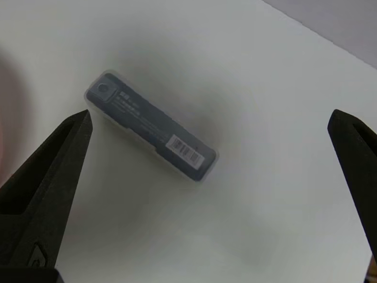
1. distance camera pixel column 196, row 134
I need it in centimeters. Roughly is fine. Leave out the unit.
30
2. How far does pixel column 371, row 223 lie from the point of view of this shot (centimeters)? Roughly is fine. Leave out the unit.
9
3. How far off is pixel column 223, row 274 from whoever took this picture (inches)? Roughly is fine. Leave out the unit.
11
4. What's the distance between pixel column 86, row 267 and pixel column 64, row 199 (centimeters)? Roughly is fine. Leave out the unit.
19
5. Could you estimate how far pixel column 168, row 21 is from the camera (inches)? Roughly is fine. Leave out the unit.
13
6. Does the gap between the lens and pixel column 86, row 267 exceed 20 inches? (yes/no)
No.
